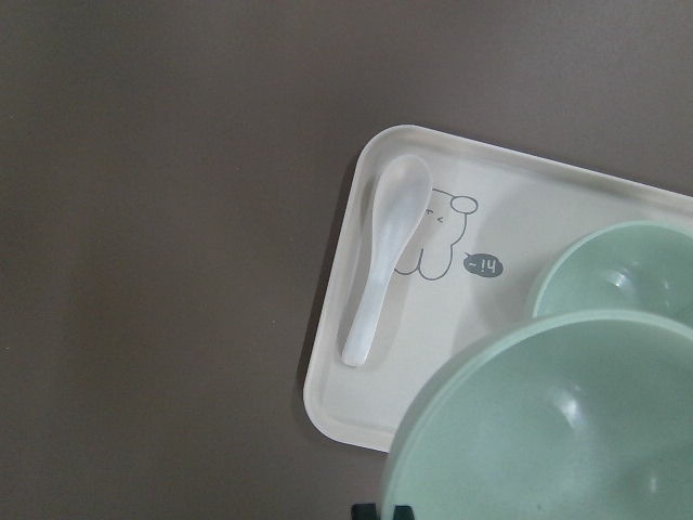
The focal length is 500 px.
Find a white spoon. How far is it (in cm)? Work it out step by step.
Pixel: (405, 184)
Opposite edges: (346, 363), (415, 155)
Span in pixels = √((415 - 346)² + (363 - 155)²) = 219 px
Actual span ≈ 14.6 cm
Distance from the camera = focal length × actual span / span in pixels = 500 × 14.6 / 219 = 33.3 cm
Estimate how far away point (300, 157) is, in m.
0.34
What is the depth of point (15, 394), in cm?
34.5
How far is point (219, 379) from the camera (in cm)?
35.0
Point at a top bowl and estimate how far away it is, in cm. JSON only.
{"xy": [633, 265], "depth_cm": 33.4}
